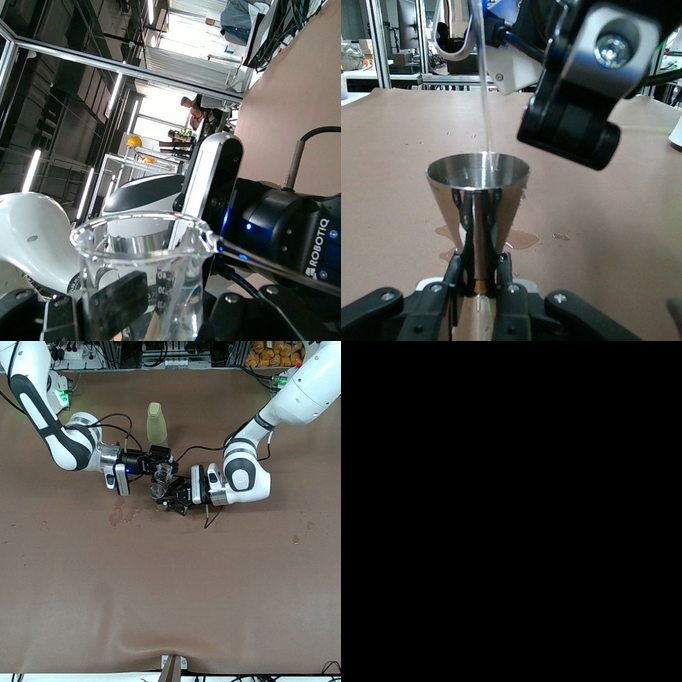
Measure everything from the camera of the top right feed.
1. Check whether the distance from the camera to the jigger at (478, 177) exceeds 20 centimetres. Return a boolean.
False
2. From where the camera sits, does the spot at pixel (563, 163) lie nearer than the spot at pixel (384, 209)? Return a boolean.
False
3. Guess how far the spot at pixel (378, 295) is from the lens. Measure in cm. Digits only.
10.8
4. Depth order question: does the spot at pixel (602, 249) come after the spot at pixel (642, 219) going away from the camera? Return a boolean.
False
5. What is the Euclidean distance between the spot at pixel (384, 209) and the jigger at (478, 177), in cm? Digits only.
28.3
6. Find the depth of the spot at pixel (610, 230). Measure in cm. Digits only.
35.4
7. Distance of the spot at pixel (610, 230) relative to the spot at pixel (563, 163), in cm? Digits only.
20.6
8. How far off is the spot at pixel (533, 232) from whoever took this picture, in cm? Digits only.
34.5
